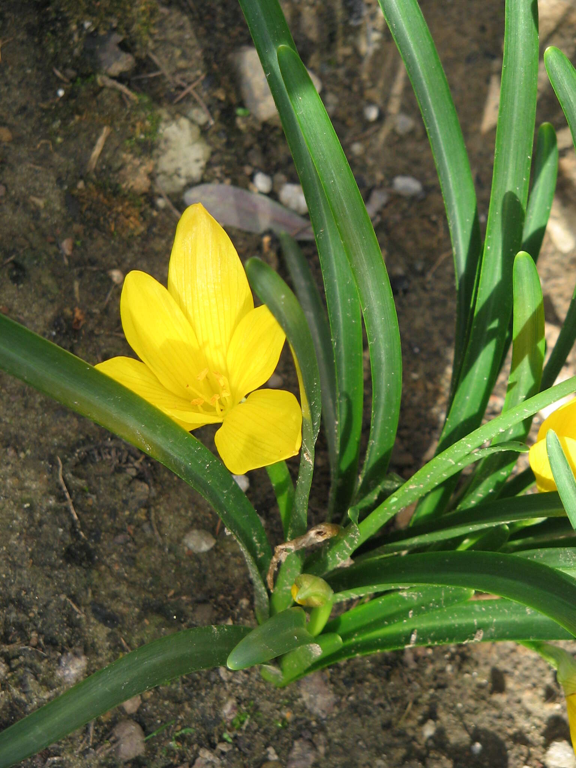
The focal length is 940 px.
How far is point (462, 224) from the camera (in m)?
0.211
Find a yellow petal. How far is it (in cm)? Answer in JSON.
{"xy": [208, 282], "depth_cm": 19.5}
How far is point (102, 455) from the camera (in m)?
0.224
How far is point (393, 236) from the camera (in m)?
0.282
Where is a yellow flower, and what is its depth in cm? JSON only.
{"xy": [209, 349], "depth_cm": 19.9}
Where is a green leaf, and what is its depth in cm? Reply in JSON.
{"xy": [357, 260], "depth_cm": 18.5}
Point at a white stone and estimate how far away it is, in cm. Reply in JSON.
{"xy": [180, 154], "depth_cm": 25.8}
